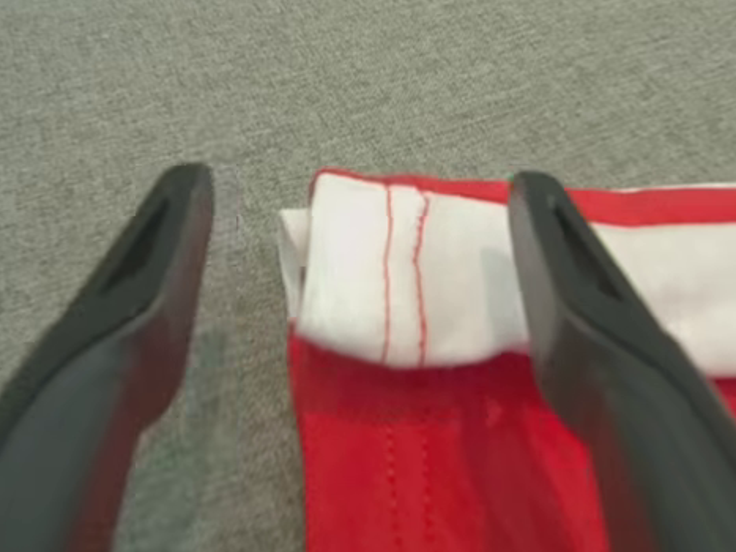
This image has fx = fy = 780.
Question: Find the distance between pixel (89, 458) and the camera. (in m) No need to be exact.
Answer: 0.07 metres

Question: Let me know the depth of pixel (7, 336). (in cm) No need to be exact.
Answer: 12 centimetres

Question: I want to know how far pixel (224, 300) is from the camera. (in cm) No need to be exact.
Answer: 13 centimetres

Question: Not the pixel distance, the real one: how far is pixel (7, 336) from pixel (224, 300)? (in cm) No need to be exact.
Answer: 3 centimetres

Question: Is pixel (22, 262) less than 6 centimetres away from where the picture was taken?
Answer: no

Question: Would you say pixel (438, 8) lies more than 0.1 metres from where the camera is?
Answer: yes

